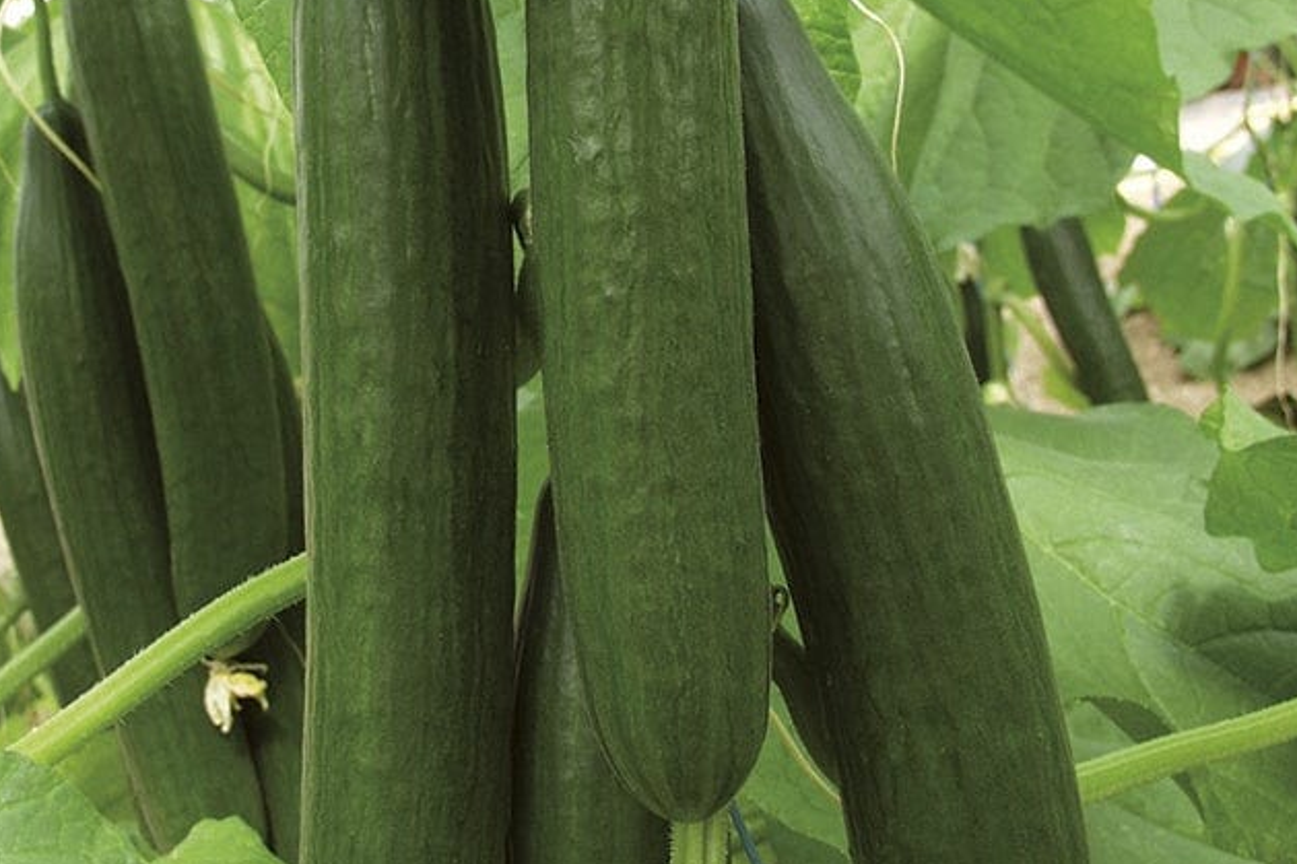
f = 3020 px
The distance from the long green cucumber located at <108, 479> to the point at <223, 281> is 9.2 centimetres.
Relative to the camera, the point at <458, 588> sits at a depth of 87.4 centimetres.
The point at <223, 281> sits deeper in the scene than the point at <739, 462>, by 28.2 centimetres.
From where the picture was taken, the long green cucumber located at <108, 479> is about 113.4 centimetres away.
The segment joining the point at <458, 588> and the point at <110, 510> has a length of 29.3 centimetres.
